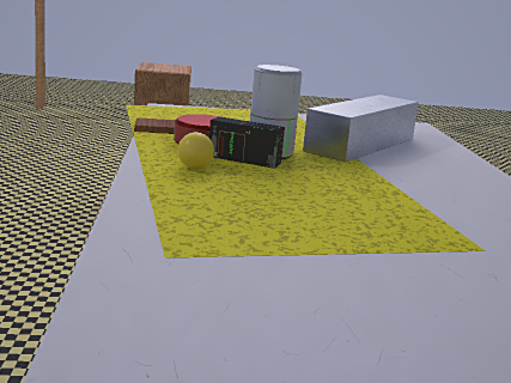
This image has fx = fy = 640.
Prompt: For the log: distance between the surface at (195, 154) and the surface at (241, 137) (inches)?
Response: 3.4in.

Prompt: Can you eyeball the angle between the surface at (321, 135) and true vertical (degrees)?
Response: 0 deg.

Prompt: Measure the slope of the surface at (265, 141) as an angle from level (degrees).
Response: 90 deg.

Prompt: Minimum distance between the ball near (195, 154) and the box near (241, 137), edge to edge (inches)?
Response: 1.5in.

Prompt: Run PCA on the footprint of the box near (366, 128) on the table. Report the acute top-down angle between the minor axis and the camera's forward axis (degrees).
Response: 53 deg.

